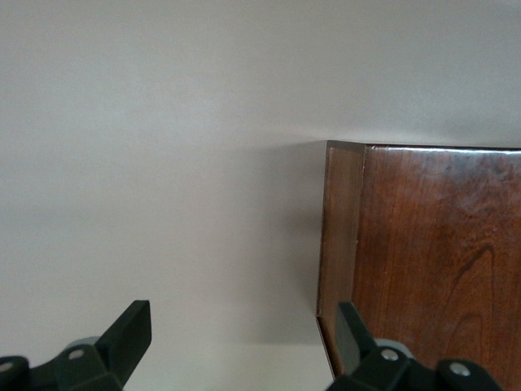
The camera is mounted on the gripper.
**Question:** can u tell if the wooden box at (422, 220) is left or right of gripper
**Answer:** right

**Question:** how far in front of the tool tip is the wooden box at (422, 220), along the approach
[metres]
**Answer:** approx. 0.203 metres

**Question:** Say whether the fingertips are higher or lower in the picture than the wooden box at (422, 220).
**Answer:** lower

